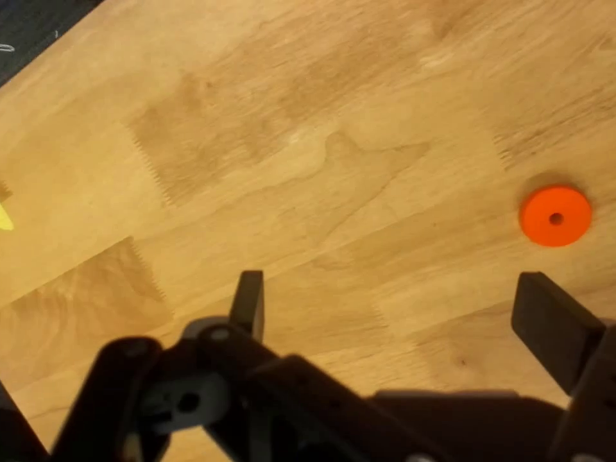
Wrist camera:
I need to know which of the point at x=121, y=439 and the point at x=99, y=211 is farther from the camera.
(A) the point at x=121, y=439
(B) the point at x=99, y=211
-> B
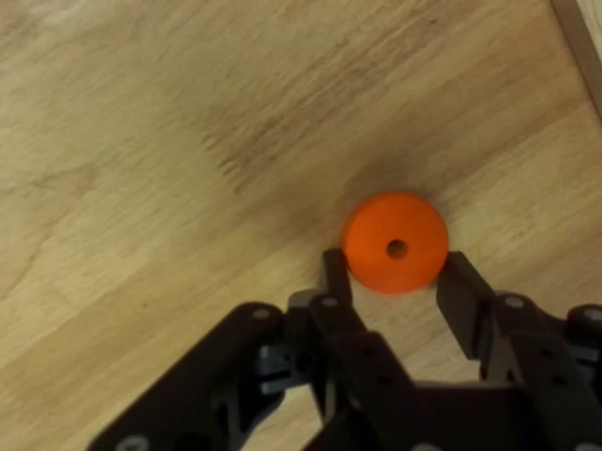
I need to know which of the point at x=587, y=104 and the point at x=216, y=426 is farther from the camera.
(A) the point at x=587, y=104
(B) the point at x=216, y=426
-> A
